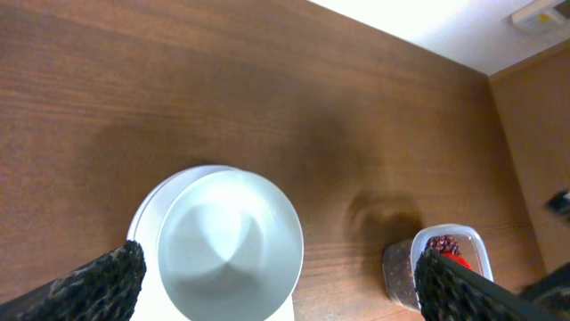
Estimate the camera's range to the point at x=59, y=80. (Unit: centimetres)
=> 26.4 centimetres
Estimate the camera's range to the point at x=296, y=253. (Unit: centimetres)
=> 25.3 centimetres
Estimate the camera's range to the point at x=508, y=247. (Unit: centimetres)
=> 61.4 centimetres
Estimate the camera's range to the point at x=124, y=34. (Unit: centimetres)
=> 30.6 centimetres
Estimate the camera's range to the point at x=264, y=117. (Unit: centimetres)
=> 37.2 centimetres
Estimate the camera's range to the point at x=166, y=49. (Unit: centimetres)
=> 32.7 centimetres
